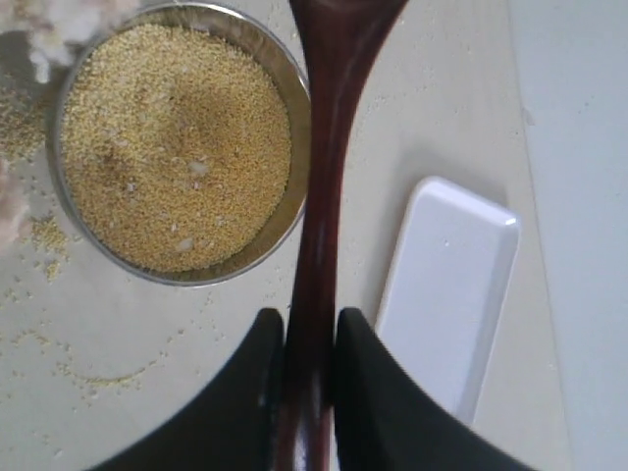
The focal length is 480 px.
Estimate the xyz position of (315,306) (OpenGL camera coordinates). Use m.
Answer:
(0.001, -0.020, -0.105)

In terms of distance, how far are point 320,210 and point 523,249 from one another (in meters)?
0.524

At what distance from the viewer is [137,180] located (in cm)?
23.7

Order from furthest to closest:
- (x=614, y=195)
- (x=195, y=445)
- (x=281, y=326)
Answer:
(x=614, y=195) → (x=281, y=326) → (x=195, y=445)

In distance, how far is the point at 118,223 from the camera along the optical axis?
0.227 m

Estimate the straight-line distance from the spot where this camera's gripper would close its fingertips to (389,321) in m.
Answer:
0.327

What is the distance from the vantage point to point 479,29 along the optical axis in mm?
460

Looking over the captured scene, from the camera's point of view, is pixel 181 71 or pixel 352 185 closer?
pixel 181 71

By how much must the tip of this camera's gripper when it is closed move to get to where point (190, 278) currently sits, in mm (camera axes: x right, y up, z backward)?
(-60, 0, -123)

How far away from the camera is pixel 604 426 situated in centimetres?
66.5

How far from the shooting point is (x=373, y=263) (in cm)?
41.4

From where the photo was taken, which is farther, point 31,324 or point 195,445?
point 31,324

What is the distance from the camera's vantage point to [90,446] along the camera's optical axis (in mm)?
285

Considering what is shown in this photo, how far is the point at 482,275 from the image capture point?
0.520m

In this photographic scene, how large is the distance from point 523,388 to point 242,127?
532 millimetres

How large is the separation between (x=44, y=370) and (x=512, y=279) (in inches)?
18.97

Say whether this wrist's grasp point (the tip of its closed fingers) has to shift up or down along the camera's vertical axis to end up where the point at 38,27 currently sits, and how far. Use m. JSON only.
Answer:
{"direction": "up", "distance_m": 0.091}

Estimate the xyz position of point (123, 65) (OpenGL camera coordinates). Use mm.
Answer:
(-87, 69, -225)

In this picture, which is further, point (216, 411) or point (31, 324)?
point (31, 324)

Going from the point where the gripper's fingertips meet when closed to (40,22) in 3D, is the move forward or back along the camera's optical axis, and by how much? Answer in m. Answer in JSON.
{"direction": "forward", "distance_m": 0.034}

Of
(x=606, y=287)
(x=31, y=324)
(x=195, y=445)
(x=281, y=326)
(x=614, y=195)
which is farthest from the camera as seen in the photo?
(x=606, y=287)

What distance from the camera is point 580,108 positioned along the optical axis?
480mm

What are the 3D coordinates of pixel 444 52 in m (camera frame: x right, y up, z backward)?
(0.118, 0.144, -0.433)

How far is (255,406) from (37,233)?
0.733 feet

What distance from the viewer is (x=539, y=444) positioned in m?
0.668

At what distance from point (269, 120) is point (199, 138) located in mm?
41

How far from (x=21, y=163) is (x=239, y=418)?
22.6 cm
